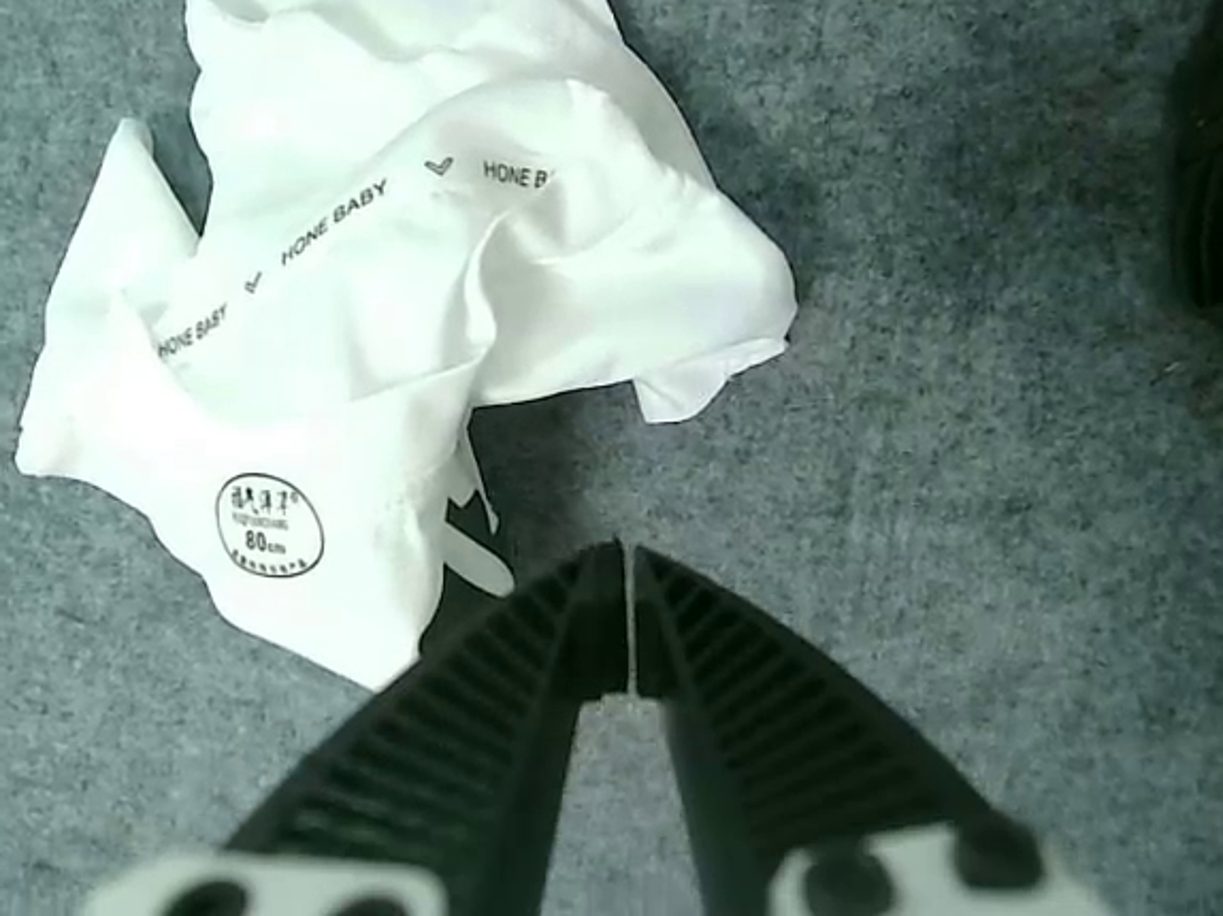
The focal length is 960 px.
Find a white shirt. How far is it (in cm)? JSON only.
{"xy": [429, 256], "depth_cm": 18.8}
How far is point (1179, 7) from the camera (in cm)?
22.7
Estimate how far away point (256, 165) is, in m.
0.238
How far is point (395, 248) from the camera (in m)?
0.189
